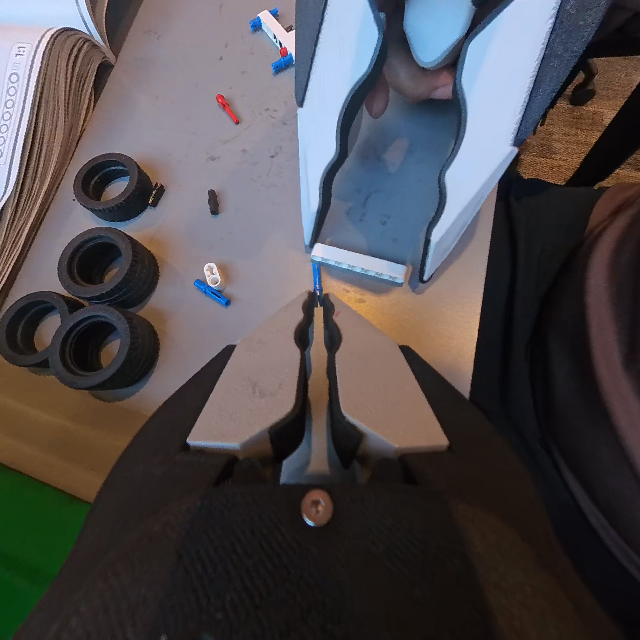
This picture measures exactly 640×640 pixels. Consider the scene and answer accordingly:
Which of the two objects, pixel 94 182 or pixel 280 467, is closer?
pixel 280 467

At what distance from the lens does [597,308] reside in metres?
0.178

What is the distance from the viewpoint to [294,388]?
3.11 inches

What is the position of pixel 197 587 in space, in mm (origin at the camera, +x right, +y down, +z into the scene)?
(-19, 41, 41)

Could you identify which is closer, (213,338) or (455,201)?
(455,201)

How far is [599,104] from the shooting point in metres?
0.974

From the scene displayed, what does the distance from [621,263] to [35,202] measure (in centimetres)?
38.6

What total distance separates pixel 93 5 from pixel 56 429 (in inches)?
11.66

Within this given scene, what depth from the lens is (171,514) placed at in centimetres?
4.9

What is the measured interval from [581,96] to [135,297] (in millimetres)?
1526

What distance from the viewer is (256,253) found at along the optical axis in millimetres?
165

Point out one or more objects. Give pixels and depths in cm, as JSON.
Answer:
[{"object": "black pin", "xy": [213, 202], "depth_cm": 17.0}, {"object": "open instruction booklet", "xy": [38, 114], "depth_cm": 17.0}, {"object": "blue pin", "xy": [317, 282], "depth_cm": 15.3}, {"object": "grey table", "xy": [180, 138], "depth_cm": 19.0}, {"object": "red axle pin", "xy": [227, 108], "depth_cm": 18.9}, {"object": "white beam", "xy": [358, 269], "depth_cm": 15.5}]

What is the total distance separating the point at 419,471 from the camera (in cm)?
5.9

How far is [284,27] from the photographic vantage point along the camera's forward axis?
21.0 cm

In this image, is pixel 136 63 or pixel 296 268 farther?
pixel 136 63

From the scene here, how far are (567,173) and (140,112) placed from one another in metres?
1.263

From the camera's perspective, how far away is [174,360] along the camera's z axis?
0.152m

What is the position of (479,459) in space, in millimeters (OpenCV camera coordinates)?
(36, 32, 61)
